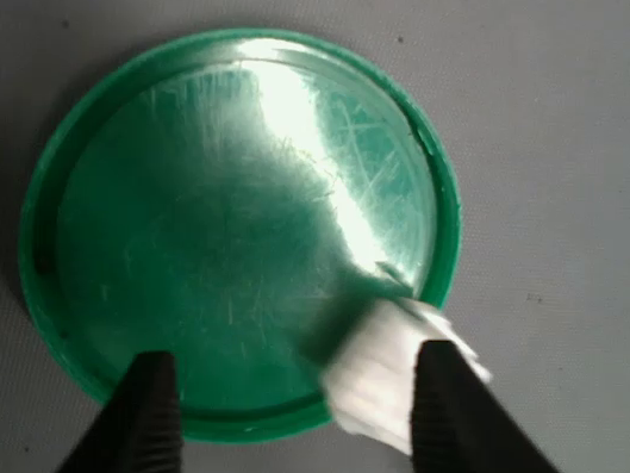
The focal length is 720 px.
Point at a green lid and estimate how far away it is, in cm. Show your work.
Pixel: (243, 168)
Opposite edges: (81, 385), (385, 76)
Span in the image = √((385 − 81)² + (385 − 76)²) = 433 px
Real span ≈ 8.8 cm
Distance from the camera = focal length × real span ÷ span in the image = 720 × 8.8 ÷ 433 = 14.6 cm
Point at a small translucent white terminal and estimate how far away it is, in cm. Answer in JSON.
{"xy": [368, 380], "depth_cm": 15.6}
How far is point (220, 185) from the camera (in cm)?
14.3
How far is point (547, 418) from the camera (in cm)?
18.0
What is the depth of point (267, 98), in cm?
13.9
